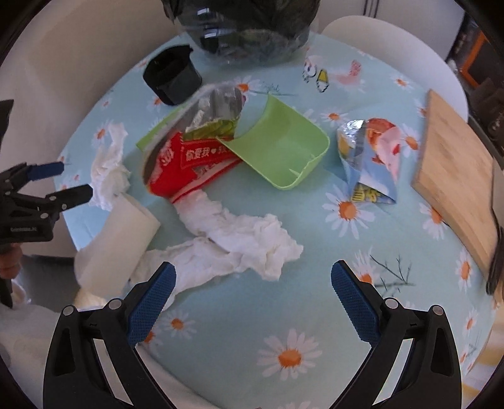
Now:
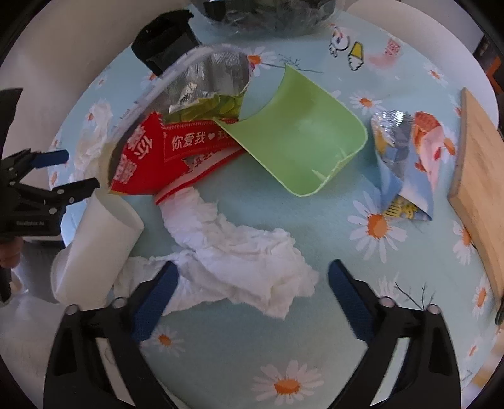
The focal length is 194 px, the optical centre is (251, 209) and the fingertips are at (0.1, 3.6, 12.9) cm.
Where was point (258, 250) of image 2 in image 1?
[254, 229]
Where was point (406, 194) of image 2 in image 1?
[365, 182]
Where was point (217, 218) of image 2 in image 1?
[222, 211]
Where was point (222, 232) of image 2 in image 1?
[226, 220]
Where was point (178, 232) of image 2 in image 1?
[191, 222]
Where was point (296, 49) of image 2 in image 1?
[276, 77]
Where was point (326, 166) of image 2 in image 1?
[300, 166]
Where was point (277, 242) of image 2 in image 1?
[268, 223]
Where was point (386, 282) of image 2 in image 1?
[362, 255]
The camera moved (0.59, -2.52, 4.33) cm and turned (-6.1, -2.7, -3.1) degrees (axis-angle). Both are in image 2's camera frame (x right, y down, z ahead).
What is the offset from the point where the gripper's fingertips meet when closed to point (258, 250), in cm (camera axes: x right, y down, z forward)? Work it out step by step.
In image 1: (254, 229)
Lens distortion: small
Corrected for the turn = (254, 229) rotated by (6.1, 2.7, 3.1) degrees = (263, 209)
Shift in y = 209 − 250 = -41 px
Pixels from centre = 209 − 209 = 0 px
Depth = (focal length × move down − pixels from centre × move ahead) ÷ shift = (194 × (-2.52) − 0 × 4.33) ÷ (-41) = (-488.88 − 0) ÷ (-41) = -488.88 ÷ (-41) = 11.9 cm
Right of the camera = (x − centre x) × depth ÷ focal length = (258 − 251) × 11.9 ÷ 194 = 0.4 cm
Down from the camera = (y − centre y) × depth ÷ focal length = (250 − 209) × 11.9 ÷ 194 = 2.5 cm
Offset = (right, down, depth) − fingertips = (0.4, 2.5, 11.9) − (0.1, 3.6, 12.9) = (0.3, -1.1, -1.0) cm
Would the fingertips close on that exact spot? maybe
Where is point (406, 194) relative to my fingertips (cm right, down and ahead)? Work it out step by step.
In image 1: (365, 182)
Lens distortion: large, but it has little effect on this depth
Corrected for the turn = (365, 182) rotated by (6.1, 2.7, 3.1) degrees = (382, 166)
Shift in y = 166 − 194 = -28 px
Pixels from centre = 166 − 209 = -43 px
Depth = (focal length × move down − pixels from centre × move ahead) ÷ shift = (194 × (-2.52) − (-43) × 4.33) ÷ (-28) = (-488.88 − (-186.19)) ÷ (-28) = -302.69 ÷ (-28) = 10.8 cm
Right of the camera ≈ 11.3 cm
Down from the camera ≈ -1.0 cm
Offset = (right, down, depth) − fingertips = (11.3, -1.0, 10.8) − (0.1, 3.6, 12.9) = (11.2, -4.6, -2.1) cm
Would the fingertips close on that exact spot? no
